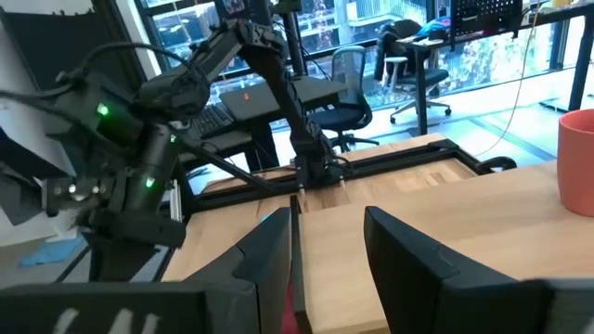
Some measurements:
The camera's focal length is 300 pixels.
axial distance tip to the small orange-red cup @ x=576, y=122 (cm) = 23.6
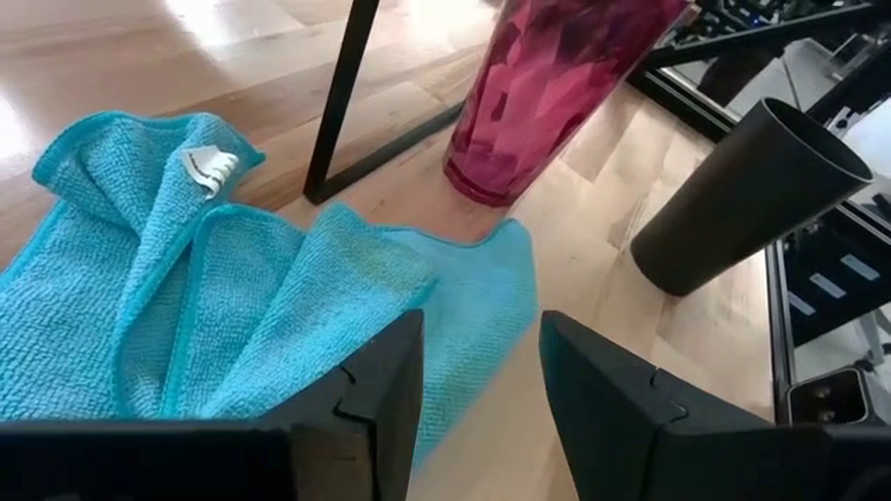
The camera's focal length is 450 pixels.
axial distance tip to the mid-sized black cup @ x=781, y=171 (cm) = 15.8
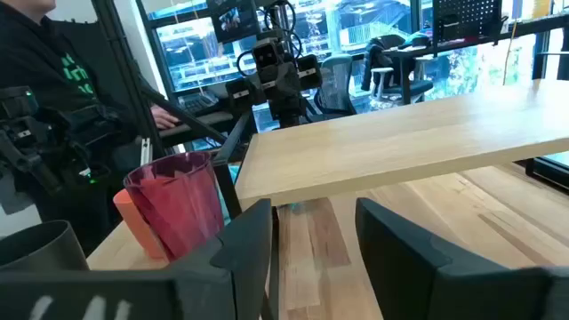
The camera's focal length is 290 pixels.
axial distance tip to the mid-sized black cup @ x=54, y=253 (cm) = 11.0
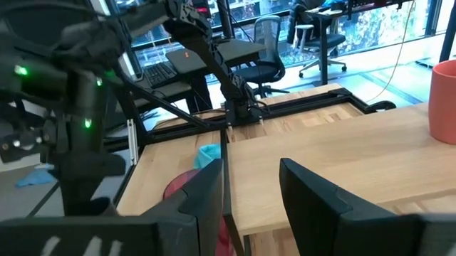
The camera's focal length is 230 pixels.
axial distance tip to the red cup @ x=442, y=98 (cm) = 21.0
